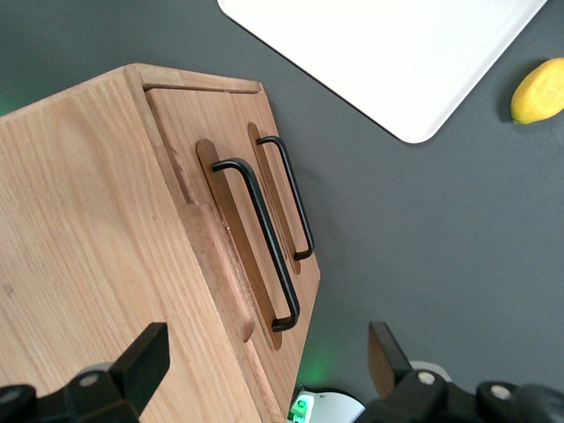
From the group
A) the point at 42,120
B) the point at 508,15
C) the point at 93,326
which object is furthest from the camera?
the point at 508,15

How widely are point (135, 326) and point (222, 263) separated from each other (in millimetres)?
90

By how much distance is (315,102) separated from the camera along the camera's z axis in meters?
0.517

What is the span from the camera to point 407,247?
0.558m

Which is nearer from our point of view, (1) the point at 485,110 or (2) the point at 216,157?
(2) the point at 216,157

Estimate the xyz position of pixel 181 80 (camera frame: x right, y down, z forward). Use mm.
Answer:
(-86, -109, 280)

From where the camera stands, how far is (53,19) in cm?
56.5

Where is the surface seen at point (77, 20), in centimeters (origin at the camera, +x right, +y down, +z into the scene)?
(-34.4, -31.6, 55.6)

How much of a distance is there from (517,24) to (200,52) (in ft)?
1.446

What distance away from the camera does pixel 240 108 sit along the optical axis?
39.7 centimetres

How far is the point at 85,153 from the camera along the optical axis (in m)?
0.235

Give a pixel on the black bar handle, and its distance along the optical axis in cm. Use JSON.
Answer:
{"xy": [271, 237], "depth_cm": 29.5}

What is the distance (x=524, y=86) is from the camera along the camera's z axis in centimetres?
42.4

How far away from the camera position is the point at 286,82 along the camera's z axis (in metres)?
0.516

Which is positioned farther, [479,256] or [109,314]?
[479,256]

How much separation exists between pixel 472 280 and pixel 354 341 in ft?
0.782

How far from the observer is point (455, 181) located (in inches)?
20.01

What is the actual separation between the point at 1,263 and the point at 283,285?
0.803 ft
